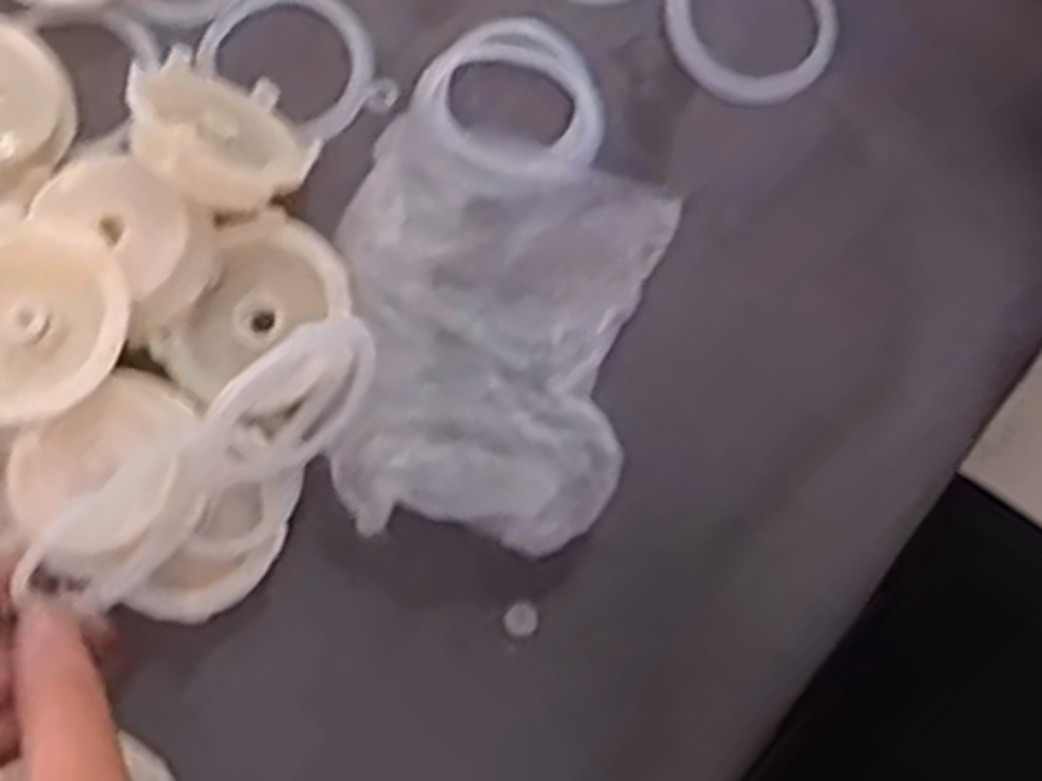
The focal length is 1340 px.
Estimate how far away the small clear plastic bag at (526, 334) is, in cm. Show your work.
Edges: (453, 150), (363, 533)
Physical size ≈ 11.0 cm
Size in pixels = √((453 − 363)² + (533 − 150)²) = 393 px
Distance from the camera = focal length × physical size / size in pixels = 1340 × 11.0 / 393 = 37.5 cm
